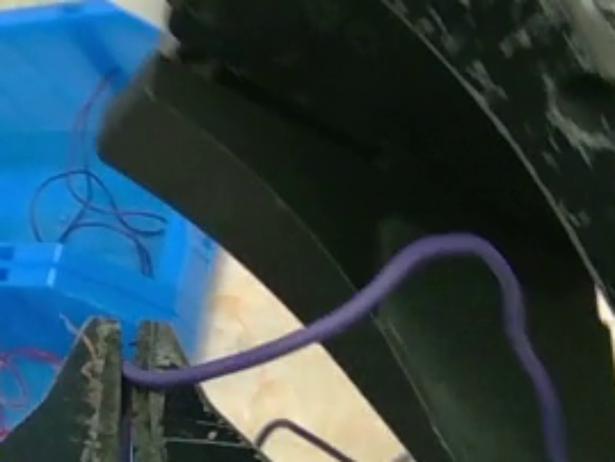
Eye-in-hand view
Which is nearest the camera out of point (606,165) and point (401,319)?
Point (606,165) is nearer.

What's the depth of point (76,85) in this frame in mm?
The depth is 566 mm.

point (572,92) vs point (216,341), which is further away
It's point (216,341).

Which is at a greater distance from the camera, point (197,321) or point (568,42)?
It's point (197,321).

